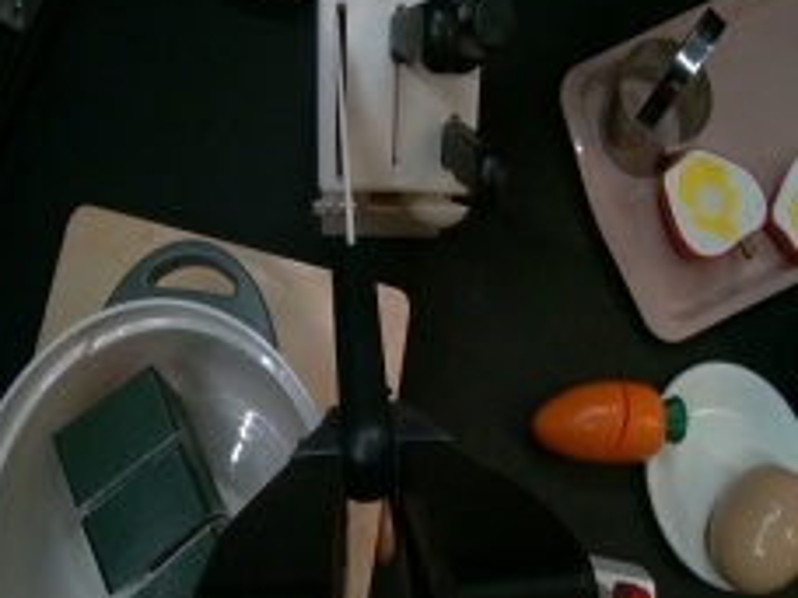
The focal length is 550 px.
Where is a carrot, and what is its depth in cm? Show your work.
Position in the image: (600, 421)
Edge pixels: (533, 423), (684, 423)
Size in pixels = 684 - 533 = 151 px
Real size: about 7.9 cm
Distance from the camera = focal length * real size / size in pixels = 550 * 7.9 / 151 = 28.8 cm
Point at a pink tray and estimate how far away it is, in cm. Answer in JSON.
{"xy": [747, 78], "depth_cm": 34.8}
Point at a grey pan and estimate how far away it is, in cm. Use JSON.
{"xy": [113, 508], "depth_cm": 17.0}
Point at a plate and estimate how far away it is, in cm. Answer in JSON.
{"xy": [694, 491], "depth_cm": 30.8}
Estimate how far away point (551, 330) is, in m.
0.328
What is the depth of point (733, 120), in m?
0.344
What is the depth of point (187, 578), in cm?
16.8
